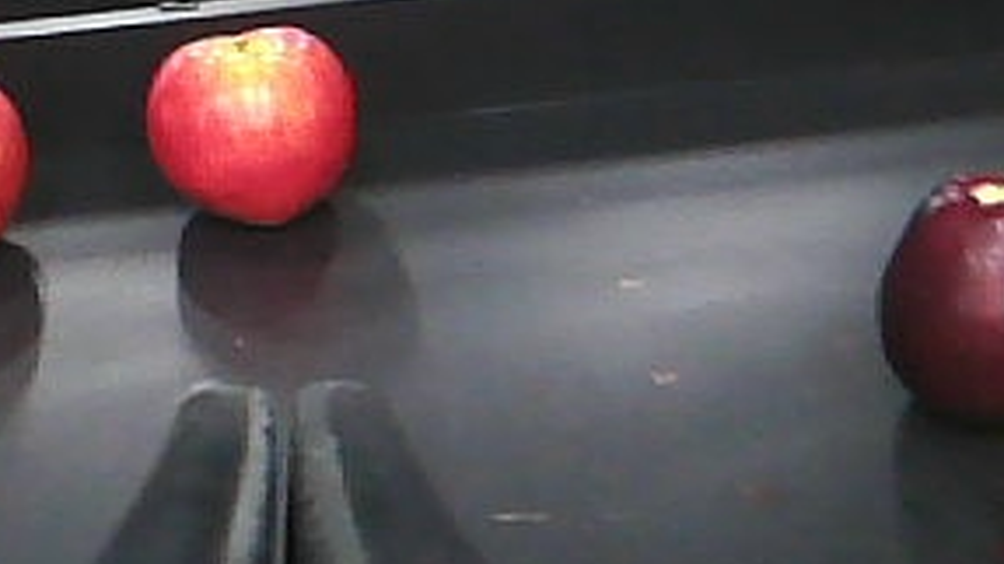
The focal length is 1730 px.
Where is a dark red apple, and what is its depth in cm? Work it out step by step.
Pixel: (998, 296)
Opposite edges: (997, 176), (997, 425)
Span in the image = 425 - 176 = 249 px
Physical span ~ 8.4 cm
Depth = focal length * physical span / span in the image = 1730 * 8.4 / 249 = 58.4 cm
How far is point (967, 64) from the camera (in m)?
0.921
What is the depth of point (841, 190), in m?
0.794
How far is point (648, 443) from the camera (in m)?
0.616
